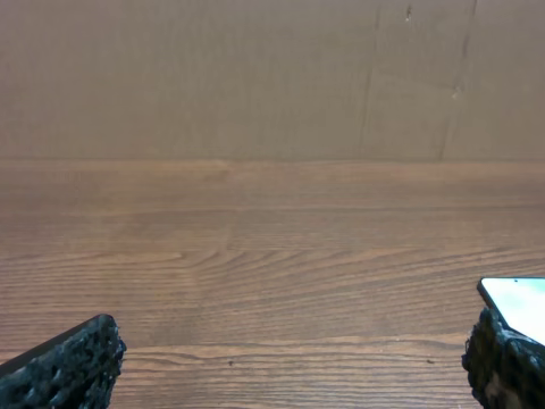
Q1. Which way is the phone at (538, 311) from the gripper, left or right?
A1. right

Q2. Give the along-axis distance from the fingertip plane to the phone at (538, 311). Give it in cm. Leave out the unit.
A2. 18.3

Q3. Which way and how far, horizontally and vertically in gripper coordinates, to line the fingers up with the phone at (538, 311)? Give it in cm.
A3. right 21.5, then down 15.9

